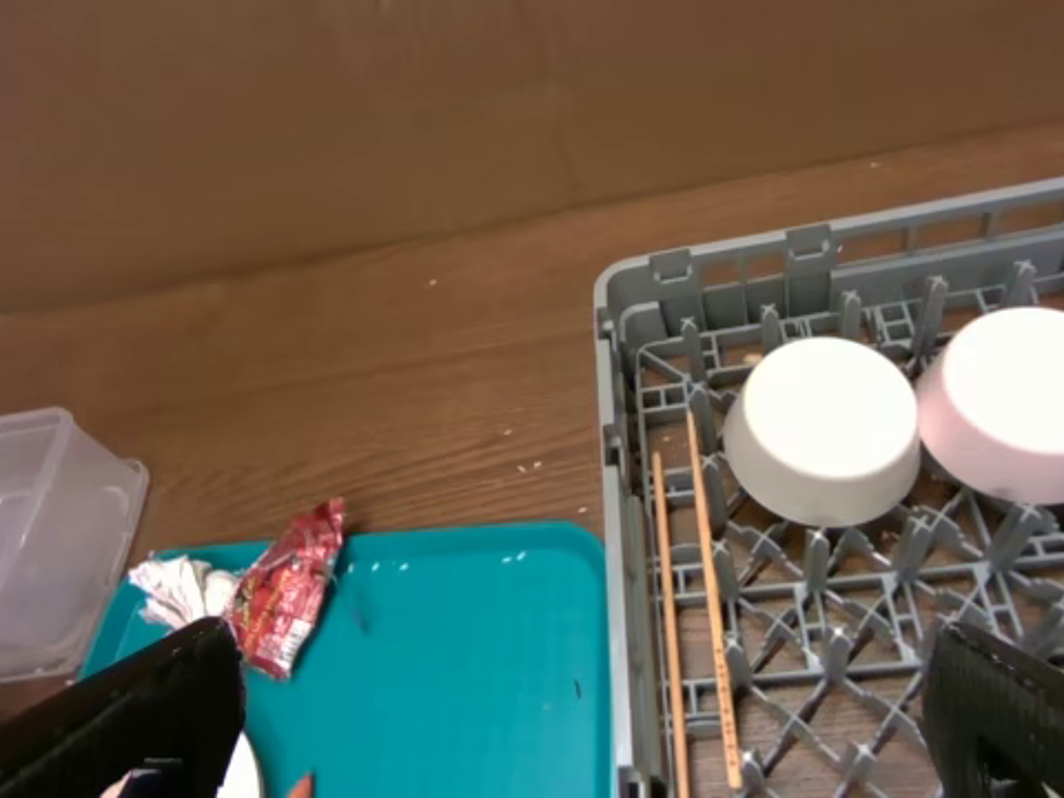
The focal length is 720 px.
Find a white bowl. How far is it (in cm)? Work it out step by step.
Position in the image: (821, 422)
Edge pixels: (723, 438), (916, 426)
Size in the image = √((916 − 723)² + (438 − 426)²) = 193 px
True size ≈ 10.9 cm
Depth = focal length × true size / size in the image = 720 × 10.9 / 193 = 40.7 cm
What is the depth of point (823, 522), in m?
0.416
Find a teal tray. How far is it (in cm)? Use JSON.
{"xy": [446, 701], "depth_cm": 47.0}
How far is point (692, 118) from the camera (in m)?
0.628
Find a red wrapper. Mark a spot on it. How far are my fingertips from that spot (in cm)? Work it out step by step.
Where the fingertips would meet: pixel (579, 659), depth ≈ 9.5 cm
Red wrapper: pixel (273, 608), depth ≈ 51.7 cm
Forward = object depth − fingertip depth = 51.7 − 9.5 = 42.2 cm
Right of the fingertips ≈ -22.2 cm
Down from the fingertips ≈ 11.9 cm
Total distance = √(forward² + right² + down²) = √(42.2² + (-22.2)² + 11.9²) = 49.1 cm
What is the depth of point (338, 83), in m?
0.602
